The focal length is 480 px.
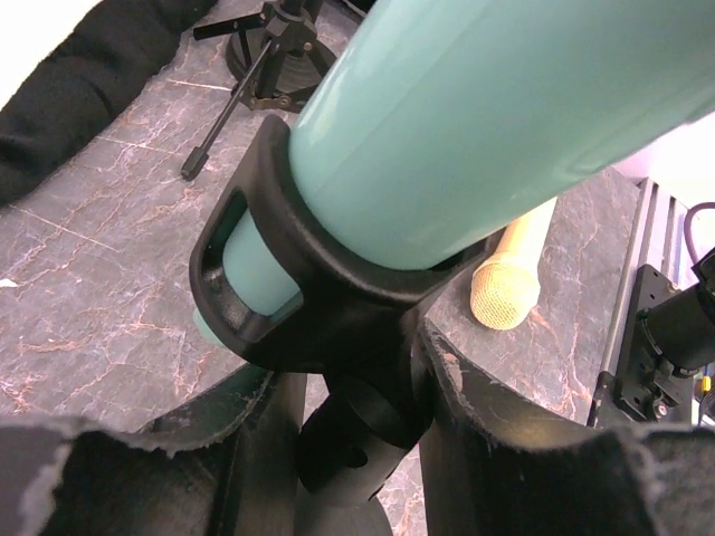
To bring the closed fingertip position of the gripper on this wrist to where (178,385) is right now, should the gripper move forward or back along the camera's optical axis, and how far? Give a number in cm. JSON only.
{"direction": "forward", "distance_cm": 10.2}

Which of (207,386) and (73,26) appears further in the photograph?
(73,26)

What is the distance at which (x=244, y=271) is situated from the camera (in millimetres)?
89

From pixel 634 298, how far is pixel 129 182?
1.475 feet

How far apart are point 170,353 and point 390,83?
23.1cm

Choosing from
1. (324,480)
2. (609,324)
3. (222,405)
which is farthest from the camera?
(609,324)

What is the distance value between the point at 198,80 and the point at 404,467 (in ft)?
1.062

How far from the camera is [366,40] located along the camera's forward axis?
68 millimetres

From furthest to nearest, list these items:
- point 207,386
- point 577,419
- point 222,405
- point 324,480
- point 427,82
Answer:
point 577,419
point 207,386
point 324,480
point 222,405
point 427,82

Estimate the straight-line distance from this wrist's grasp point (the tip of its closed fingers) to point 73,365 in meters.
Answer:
0.167

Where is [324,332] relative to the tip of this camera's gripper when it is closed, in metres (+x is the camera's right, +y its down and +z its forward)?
(-0.007, -0.007, -0.061)

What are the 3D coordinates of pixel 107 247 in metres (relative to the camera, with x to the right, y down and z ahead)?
(-0.142, -0.012, 0.277)

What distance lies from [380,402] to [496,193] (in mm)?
58

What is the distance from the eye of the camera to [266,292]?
0.287ft

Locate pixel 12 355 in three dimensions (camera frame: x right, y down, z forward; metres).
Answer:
(-0.162, 0.041, 0.228)

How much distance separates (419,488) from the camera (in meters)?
0.273

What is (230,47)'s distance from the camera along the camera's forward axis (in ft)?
1.352

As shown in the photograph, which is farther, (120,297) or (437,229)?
(120,297)

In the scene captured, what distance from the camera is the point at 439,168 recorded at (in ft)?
0.217

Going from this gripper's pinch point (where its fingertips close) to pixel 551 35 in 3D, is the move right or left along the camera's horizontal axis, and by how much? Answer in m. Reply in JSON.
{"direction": "right", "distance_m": 0.020}

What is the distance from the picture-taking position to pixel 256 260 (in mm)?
85

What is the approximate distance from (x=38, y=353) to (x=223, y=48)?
301mm

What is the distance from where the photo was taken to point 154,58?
35.1cm

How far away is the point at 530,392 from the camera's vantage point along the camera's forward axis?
34.7cm

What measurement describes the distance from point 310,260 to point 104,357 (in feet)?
0.693

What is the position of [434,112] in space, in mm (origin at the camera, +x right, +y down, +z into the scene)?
(10, -20, 62)
